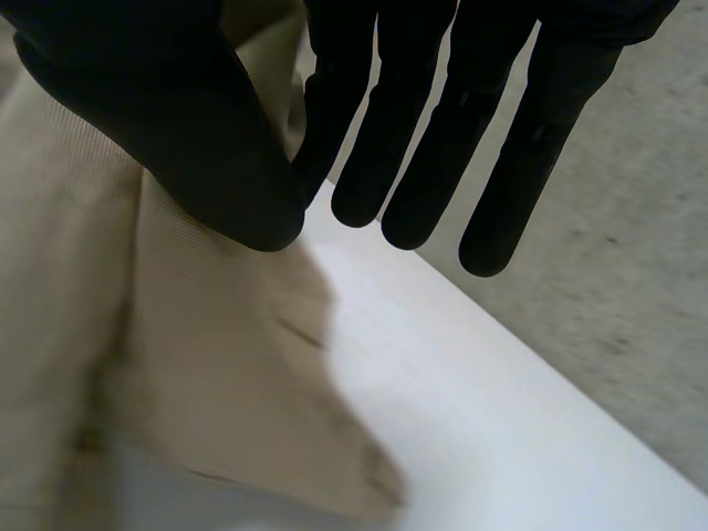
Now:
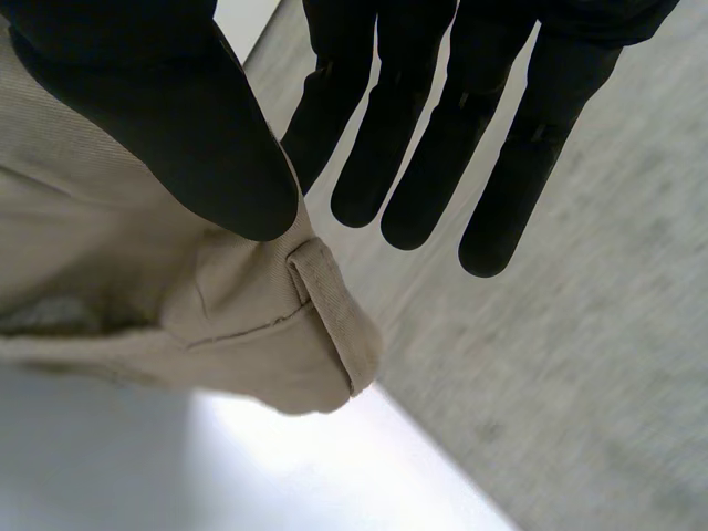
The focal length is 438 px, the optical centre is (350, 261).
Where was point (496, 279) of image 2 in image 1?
[616, 171]
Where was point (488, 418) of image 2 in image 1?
[613, 331]
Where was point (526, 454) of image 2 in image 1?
[663, 368]
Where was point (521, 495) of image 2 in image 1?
[659, 414]
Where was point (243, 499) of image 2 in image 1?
[344, 392]
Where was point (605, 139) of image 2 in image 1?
out of view
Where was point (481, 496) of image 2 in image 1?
[608, 416]
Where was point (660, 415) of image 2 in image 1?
out of view
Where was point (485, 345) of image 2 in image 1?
[605, 249]
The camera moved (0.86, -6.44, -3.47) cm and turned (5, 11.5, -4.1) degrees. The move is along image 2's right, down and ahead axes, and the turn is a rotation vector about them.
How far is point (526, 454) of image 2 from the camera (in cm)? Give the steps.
In image 1: (663, 368)
Lens distortion: small
Without the rotation = (663, 368) rotated by (-5, -11.5, 4.1) degrees = (543, 413)
Disparity in y = 413 - 454 = -41 px
Pixels from centre = 413 - 261 = 152 px
Depth = (focal length · move down - pixels from centre · move ahead) / disparity = (438 · (-6.44) - 152 · (-3.47)) / (-41) = (-2820.72 - (-527.44)) / (-41) = -2293.28 / (-41) = 55.9 cm
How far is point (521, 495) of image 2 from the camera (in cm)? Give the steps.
In image 1: (659, 414)
Lens distortion: small
Without the rotation = (659, 414) rotated by (-5, -11.5, 4.1) degrees = (539, 456)
Disparity in y = 456 - 495 = -39 px
Pixels from centre = 456 - 261 = 195 px
Depth = (focal length · move down - pixels from centre · move ahead) / disparity = (438 · (-6.44) - 195 · (-3.47)) / (-39) = (-2820.72 - (-676.65)) / (-39) = -2144.07 / (-39) = 55.0 cm
